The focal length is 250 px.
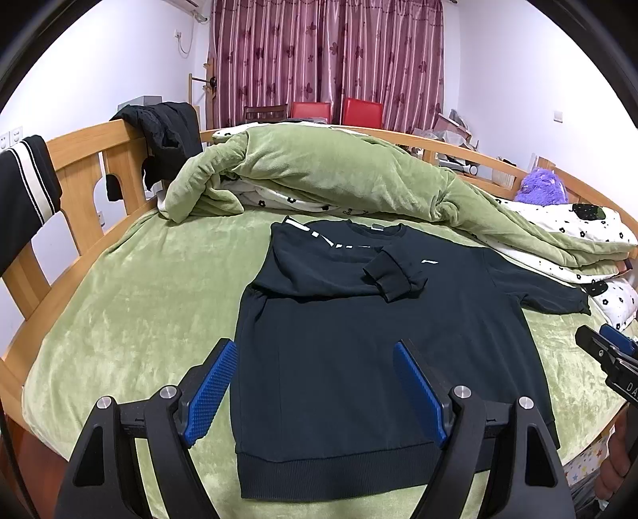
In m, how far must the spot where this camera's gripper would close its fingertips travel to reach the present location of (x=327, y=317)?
0.270

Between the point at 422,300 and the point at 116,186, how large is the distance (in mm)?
953

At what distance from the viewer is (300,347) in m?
0.345

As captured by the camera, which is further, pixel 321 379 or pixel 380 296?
pixel 380 296

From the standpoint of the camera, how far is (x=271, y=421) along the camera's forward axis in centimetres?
24.6

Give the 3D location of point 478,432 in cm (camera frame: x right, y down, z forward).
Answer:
(4.3, 4.0, 4.4)

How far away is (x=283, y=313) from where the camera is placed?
394 millimetres

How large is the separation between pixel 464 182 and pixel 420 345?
0.732m

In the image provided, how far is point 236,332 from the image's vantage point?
1.152 ft

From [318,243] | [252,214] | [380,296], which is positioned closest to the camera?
[380,296]

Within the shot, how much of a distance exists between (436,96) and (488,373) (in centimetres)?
268.3

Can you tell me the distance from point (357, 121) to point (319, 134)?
5.072ft

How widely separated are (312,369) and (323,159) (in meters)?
0.555

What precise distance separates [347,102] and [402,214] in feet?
5.670

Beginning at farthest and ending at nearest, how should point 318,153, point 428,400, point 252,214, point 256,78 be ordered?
point 256,78
point 252,214
point 318,153
point 428,400

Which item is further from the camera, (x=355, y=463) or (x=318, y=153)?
(x=318, y=153)

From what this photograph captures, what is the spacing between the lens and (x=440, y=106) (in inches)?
72.49

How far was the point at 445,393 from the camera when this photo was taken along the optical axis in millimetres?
63

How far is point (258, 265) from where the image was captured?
0.515 m

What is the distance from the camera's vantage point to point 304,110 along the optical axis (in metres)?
1.822

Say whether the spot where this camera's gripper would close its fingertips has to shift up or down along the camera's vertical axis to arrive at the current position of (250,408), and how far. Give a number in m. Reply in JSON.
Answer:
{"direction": "down", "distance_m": 0.119}

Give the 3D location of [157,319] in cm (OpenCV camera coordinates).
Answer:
(-28.5, 7.5, 37.2)

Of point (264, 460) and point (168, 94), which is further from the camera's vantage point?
point (168, 94)

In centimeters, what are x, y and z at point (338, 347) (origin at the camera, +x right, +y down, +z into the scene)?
(3.4, 10.3, 35.0)

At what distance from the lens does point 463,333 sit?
14.57 inches

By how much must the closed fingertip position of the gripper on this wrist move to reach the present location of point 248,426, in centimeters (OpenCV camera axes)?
(-7.6, 13.2, 10.2)

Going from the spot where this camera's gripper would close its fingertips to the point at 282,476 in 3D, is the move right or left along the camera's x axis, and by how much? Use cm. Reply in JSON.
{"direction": "left", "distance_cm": 3.4}
